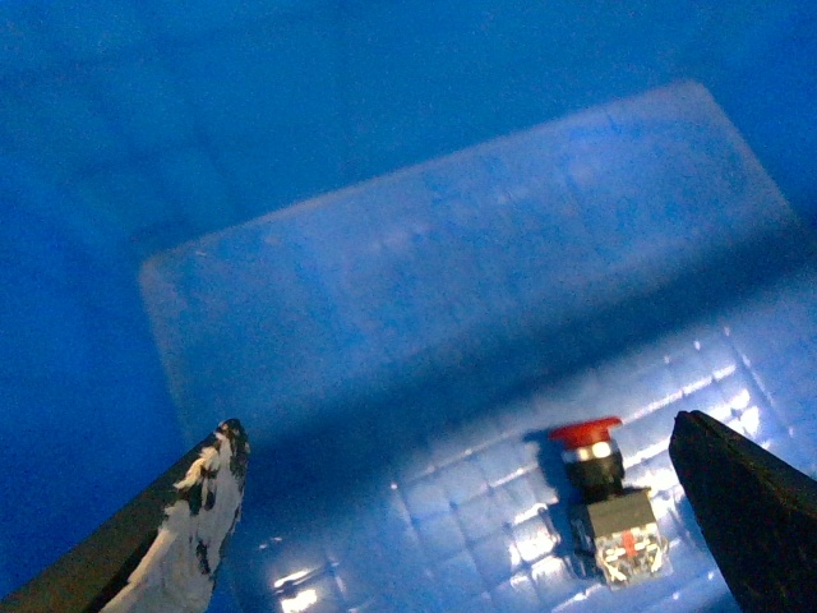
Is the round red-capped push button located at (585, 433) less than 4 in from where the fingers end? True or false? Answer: false
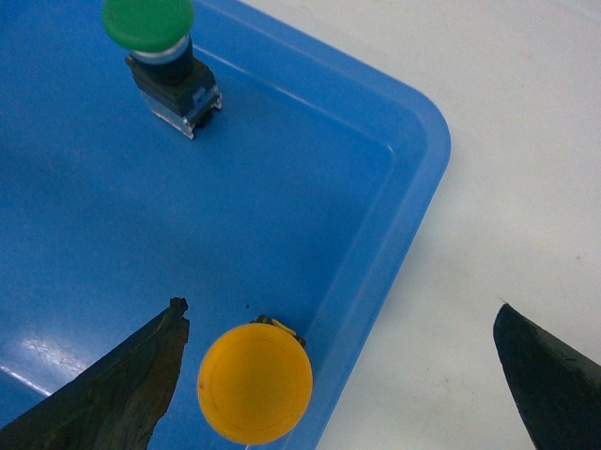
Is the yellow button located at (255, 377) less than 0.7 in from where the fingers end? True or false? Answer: false
